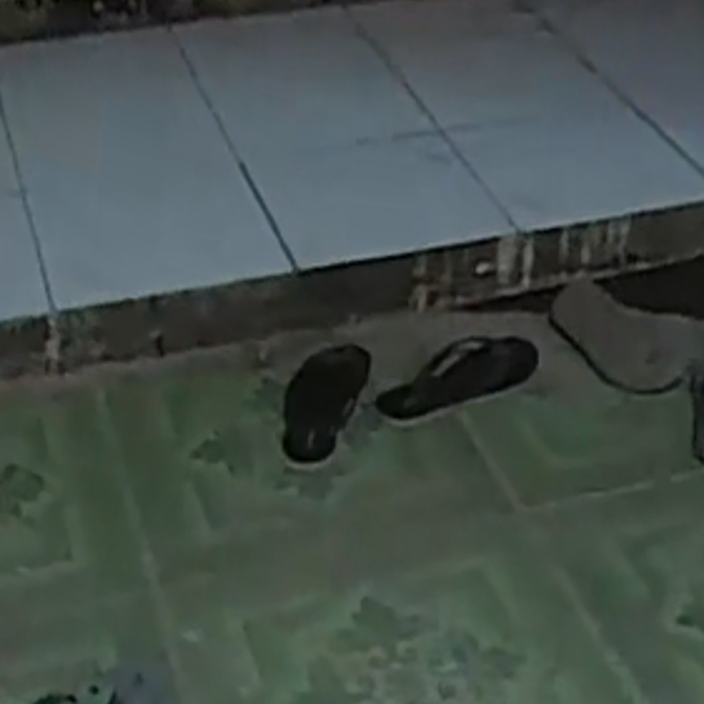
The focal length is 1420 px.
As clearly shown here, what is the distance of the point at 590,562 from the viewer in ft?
4.611

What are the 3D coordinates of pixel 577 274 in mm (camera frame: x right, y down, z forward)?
(284, -97, 1805)

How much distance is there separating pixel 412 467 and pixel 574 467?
0.175m

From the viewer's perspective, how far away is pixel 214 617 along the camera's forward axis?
4.471ft

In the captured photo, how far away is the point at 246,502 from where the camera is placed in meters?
1.493

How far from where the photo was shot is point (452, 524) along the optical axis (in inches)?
57.43

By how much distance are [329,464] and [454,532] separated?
173 mm

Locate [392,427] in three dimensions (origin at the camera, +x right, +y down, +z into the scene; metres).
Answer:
(0.045, 0.085, 1.613)

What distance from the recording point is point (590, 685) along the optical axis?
1286mm

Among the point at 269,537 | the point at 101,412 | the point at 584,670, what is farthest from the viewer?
the point at 101,412

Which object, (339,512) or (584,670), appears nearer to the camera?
(584,670)

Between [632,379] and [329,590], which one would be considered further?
[632,379]

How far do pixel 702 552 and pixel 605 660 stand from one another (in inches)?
7.19

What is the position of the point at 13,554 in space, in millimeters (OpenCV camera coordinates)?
(-353, 212, 1476)

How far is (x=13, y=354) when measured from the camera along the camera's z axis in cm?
164.4

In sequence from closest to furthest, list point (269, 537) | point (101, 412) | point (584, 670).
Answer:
point (584, 670) < point (269, 537) < point (101, 412)

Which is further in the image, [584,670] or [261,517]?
[261,517]

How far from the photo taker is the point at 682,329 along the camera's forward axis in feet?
5.592

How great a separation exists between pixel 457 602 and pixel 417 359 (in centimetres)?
54.7

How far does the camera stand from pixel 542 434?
5.114 feet

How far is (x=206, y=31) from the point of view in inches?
83.67

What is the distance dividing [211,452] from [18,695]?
390mm

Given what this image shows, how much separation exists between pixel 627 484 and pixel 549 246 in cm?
37.3
